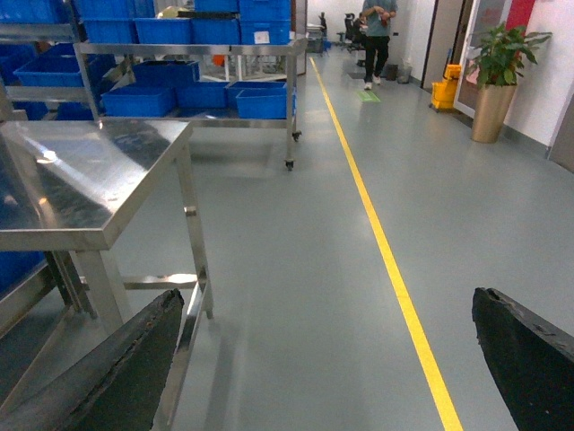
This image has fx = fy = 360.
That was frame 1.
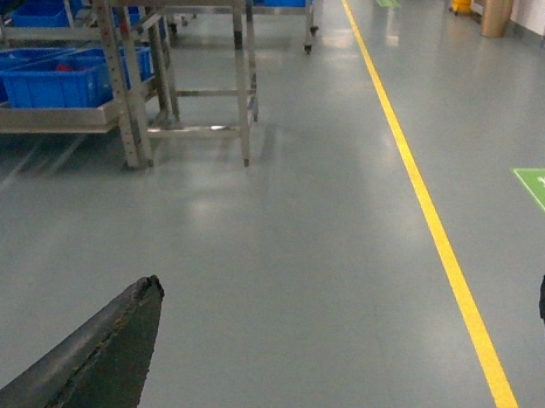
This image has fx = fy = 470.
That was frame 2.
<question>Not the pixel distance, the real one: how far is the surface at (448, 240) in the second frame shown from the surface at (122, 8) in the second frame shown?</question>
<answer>It comes to 1.59 meters.</answer>
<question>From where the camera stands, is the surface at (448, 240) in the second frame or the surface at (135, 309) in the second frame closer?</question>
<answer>The surface at (135, 309) in the second frame is in front.</answer>
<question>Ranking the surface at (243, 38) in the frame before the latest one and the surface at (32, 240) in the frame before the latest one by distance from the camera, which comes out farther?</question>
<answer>The surface at (243, 38) in the frame before the latest one is the farther one.</answer>
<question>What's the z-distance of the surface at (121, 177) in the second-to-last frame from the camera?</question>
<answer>Its depth is about 0.71 meters.</answer>
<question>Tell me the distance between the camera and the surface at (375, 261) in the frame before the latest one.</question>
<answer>Its depth is about 1.80 meters.</answer>
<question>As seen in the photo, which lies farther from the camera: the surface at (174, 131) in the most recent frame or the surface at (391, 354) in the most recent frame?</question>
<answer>I think the surface at (174, 131) in the most recent frame.</answer>
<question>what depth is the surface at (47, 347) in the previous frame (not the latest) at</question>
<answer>It's 1.26 meters away.</answer>
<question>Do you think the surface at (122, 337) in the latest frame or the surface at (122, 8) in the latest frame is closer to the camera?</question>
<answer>I'd say the surface at (122, 337) in the latest frame.</answer>
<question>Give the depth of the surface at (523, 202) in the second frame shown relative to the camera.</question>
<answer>Its depth is about 1.96 meters.</answer>
